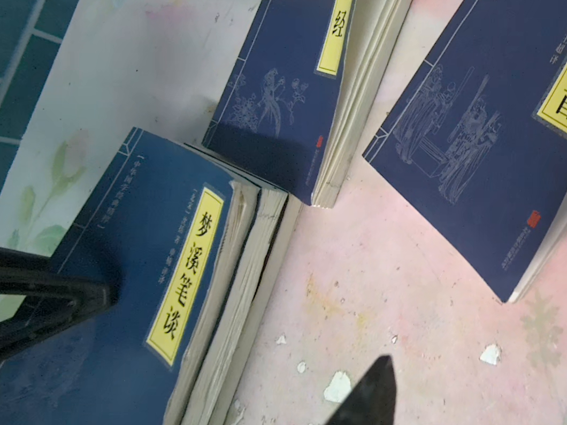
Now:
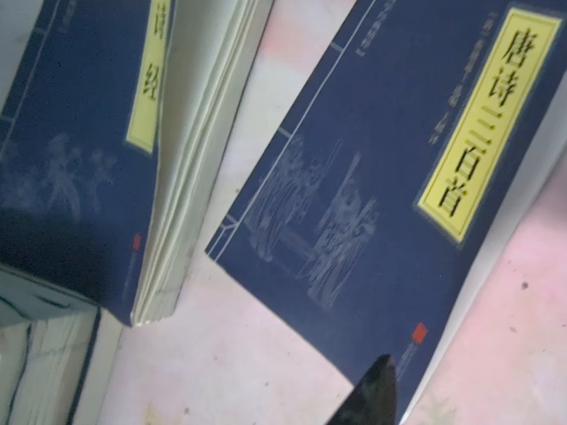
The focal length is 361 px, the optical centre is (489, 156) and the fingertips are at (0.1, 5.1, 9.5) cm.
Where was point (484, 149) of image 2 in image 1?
out of view
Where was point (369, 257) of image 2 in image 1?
[491, 160]
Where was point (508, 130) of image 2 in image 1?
out of view
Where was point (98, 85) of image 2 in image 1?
[301, 33]
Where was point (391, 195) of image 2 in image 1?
[513, 108]
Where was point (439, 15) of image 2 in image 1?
out of view
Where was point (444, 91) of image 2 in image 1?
[565, 18]
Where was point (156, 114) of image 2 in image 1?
[342, 45]
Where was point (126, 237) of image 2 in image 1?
[311, 140]
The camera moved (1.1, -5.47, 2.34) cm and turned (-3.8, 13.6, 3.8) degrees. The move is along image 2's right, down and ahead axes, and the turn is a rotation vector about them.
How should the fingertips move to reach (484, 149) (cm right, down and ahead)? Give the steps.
Match in image 1: out of view, so can't triangulate
Estimated depth ≈ 16.7 cm
Right of the camera = (x − centre x) × depth / focal length = (484 − 489) × 16.7 / 361 = -0.2 cm
Down from the camera = (y − centre y) × depth / focal length = (149 − 156) × 16.7 / 361 = -0.3 cm
Offset = (right, down, depth) − fingertips = (-0.2, -0.3, 16.7) − (0.1, 5.1, 9.5) = (-0.3, -5.4, 7.2) cm
Is that point where the fingertips would close? no
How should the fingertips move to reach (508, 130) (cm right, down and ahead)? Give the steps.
Match in image 1: out of view, so can't triangulate
Estimated depth ≈ 16.3 cm
Right of the camera = (x − centre x) × depth / focal length = (508 − 489) × 16.3 / 361 = 0.9 cm
Down from the camera = (y − centre y) × depth / focal length = (130 − 156) × 16.3 / 361 = -1.2 cm
Offset = (right, down, depth) − fingertips = (0.9, -1.2, 16.3) − (0.1, 5.1, 9.5) = (0.8, -6.3, 6.8) cm
Is that point where the fingertips would close? no
